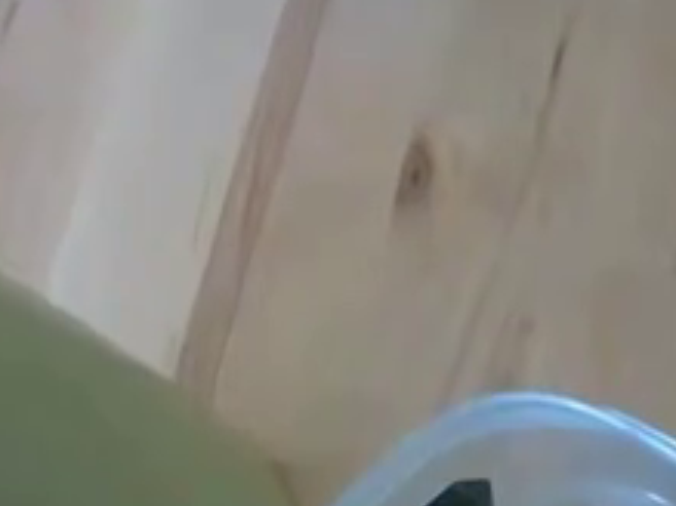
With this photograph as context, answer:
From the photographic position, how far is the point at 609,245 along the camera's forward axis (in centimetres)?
19.6

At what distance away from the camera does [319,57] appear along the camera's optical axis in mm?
252

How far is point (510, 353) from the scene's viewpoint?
0.20 metres

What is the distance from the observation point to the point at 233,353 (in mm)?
227

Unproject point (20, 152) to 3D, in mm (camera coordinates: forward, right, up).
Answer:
(284, -80, 25)

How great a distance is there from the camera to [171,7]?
28.1 centimetres

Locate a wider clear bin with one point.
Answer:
(572, 452)

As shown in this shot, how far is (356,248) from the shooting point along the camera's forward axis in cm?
22.4

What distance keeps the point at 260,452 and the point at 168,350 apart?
1.46 inches

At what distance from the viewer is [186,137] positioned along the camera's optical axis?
0.853 feet

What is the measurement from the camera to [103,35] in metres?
0.29

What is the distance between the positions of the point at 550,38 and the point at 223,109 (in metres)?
0.08

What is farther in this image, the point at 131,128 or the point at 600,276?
the point at 131,128

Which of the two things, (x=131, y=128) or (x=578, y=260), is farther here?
(x=131, y=128)

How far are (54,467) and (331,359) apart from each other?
0.09m

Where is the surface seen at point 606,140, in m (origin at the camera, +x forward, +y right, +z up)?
(0.206, 0.056, 0.024)

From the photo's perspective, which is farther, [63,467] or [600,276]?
[600,276]

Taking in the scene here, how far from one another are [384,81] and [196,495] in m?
0.11
